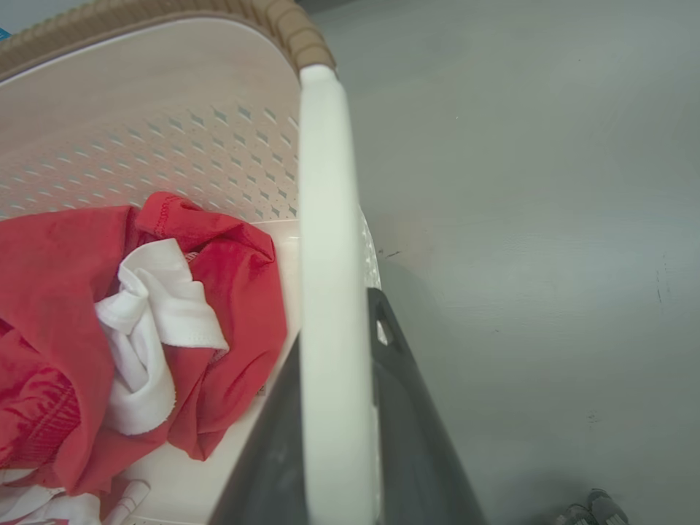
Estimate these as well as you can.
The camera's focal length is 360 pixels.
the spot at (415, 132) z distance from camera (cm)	33
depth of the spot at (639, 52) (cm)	29
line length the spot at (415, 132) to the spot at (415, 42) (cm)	10
